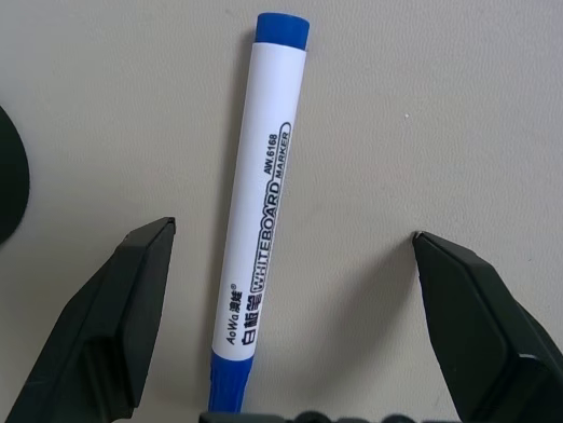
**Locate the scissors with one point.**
Not found

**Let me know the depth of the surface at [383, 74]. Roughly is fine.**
Roughly 12 centimeters

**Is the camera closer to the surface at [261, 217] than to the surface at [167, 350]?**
Yes

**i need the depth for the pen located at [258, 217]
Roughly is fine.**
Roughly 12 centimeters

